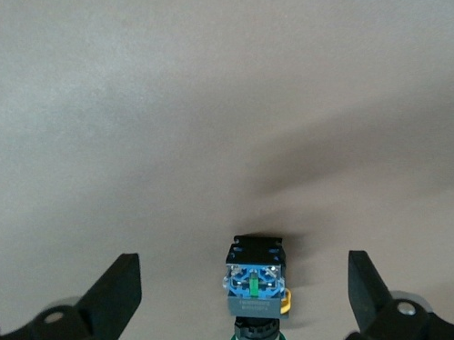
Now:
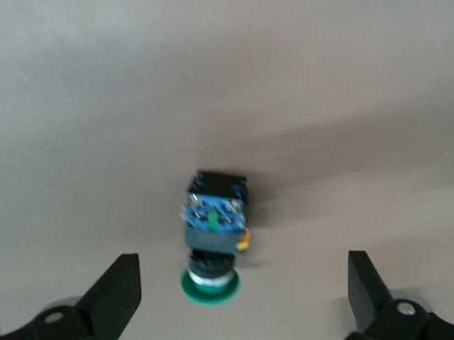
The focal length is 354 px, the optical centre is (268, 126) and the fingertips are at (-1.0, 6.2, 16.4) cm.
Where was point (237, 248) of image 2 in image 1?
[281, 312]
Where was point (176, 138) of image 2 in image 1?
[211, 207]
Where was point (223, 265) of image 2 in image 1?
[269, 332]
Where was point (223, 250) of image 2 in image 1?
[267, 315]
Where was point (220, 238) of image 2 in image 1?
[263, 304]
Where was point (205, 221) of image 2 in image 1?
[246, 288]
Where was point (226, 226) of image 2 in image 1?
[267, 291]
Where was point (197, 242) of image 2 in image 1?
[241, 310]
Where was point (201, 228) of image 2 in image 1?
[243, 295]
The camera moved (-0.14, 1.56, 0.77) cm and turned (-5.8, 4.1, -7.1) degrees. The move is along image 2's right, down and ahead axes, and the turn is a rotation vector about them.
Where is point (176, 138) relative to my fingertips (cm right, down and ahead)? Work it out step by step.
Same point in image 1: (211, 207)
Lens distortion: small
Without the rotation = (211, 207) rotated by (5.8, -4.1, 7.1) degrees = (178, 162)
Shift in y = 162 - 138 = 24 px
Pixels from centre = 162 - 126 = 36 px
Depth = (focal length × move down - pixels from centre × move ahead) / shift = (354 × 1.56 - 36 × 0.77) / 24 = (552.24 - 27.72) / 24 = 524.52 / 24 = 21.9 cm
Right of the camera = (x - centre x) × depth / focal length = (176 - 268) × 21.9 / 354 = -5.7 cm
Down from the camera = (y - centre y) × depth / focal length = (138 - 126) × 21.9 / 354 = 0.7 cm
From the fingertips = (right, down, depth) - fingertips = (-5.7, 0.7, 21.9) - (-1.0, 6.2, 16.4) = (-4.7, -5.5, 5.5) cm
Between the fingers? no
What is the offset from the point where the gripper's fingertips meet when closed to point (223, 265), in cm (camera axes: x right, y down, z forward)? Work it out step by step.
Same point in image 1: (269, 332)
Lens distortion: small
Without the rotation = (269, 332) rotated by (5.8, -4.1, 7.1) degrees = (222, 285)
Shift in y = 285 - 265 = 20 px
Pixels from centre = 285 - 126 = 159 px
Depth = (focal length × move down - pixels from centre × move ahead) / shift = (354 × 1.56 - 159 × 0.77) / 20 = (552.24 - 122.43) / 20 = 429.81 / 20 = 21.5 cm
Right of the camera = (x - centre x) × depth / focal length = (223 - 268) × 21.5 / 354 = -2.7 cm
Down from the camera = (y - centre y) × depth / focal length = (265 - 126) × 21.5 / 354 = 8.4 cm
From the fingertips = (right, down, depth) - fingertips = (-2.7, 8.4, 21.5) - (-1.0, 6.2, 16.4) = (-1.7, 2.2, 5.1) cm
Between the fingers? no
